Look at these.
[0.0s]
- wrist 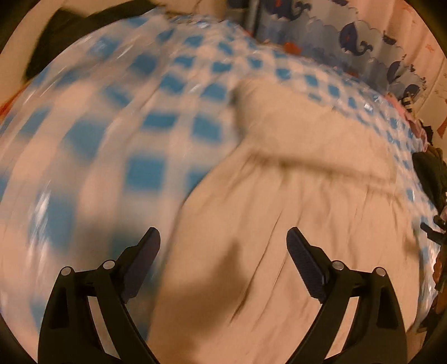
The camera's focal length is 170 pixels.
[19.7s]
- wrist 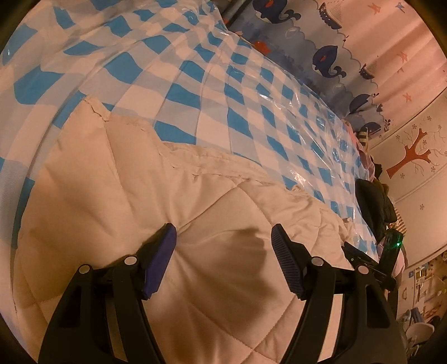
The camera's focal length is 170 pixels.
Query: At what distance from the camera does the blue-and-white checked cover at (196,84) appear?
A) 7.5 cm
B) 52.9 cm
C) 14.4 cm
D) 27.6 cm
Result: D
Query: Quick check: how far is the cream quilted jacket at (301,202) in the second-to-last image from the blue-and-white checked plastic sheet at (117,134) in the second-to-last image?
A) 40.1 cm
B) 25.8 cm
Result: B
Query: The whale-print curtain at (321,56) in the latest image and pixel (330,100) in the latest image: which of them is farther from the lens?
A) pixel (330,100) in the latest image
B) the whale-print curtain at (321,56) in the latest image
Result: A
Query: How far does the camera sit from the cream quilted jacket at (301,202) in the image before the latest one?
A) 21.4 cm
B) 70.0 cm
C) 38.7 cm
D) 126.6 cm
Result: A
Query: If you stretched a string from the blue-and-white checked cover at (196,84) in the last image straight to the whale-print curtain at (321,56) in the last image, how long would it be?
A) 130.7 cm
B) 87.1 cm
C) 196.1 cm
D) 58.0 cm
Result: B
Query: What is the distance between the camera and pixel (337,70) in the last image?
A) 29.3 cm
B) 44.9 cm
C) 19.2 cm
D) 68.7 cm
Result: D
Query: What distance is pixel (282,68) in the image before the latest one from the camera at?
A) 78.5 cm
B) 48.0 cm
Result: B
